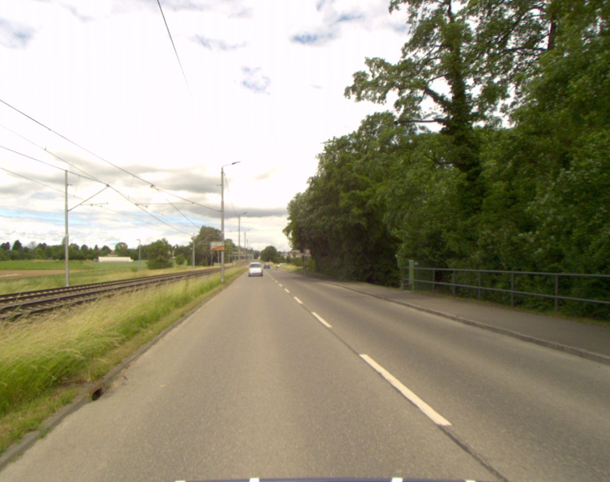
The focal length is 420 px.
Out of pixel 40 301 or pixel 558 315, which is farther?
pixel 40 301

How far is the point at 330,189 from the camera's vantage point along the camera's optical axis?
32576 mm

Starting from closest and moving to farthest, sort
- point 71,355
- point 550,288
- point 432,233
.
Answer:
point 71,355
point 550,288
point 432,233

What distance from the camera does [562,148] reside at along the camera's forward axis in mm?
16261

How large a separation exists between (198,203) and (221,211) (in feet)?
5.75

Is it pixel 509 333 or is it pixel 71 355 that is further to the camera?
pixel 509 333

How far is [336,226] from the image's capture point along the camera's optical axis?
3210 cm

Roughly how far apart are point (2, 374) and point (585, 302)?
12.5 meters

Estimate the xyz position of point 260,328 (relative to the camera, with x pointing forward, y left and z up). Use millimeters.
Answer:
(10753, 1217, -2250)

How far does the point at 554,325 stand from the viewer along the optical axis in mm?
11409

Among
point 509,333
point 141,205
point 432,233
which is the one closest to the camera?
point 509,333

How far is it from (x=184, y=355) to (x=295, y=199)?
32.5 metres

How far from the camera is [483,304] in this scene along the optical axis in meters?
15.7

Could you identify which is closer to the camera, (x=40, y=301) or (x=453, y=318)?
(x=453, y=318)

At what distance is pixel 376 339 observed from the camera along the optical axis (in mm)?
9448

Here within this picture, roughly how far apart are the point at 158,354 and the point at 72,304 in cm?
1191

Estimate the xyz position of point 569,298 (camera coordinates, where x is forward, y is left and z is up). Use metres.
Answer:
(13.09, -7.46, -1.71)

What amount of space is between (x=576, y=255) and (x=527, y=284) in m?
2.62

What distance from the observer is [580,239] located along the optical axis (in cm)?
1212

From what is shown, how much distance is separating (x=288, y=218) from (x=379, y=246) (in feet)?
36.8

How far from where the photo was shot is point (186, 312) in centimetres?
1328

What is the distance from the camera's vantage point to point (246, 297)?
1989 cm

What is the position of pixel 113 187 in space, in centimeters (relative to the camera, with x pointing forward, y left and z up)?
(3007, 1436, 398)
